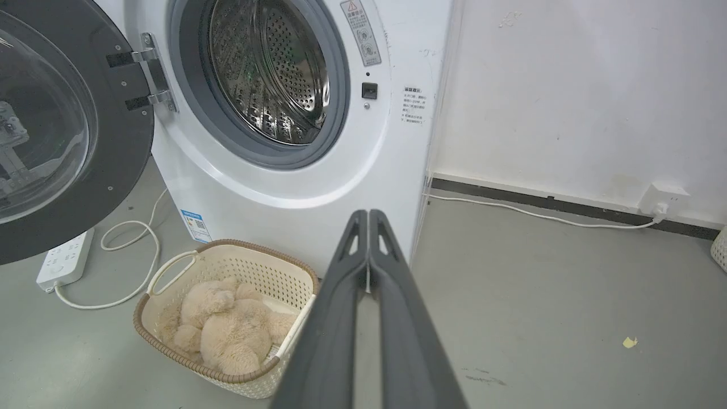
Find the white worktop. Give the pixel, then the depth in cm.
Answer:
I can't spot any white worktop.
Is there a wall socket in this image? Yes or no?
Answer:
yes
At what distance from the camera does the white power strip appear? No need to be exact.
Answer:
72 centimeters
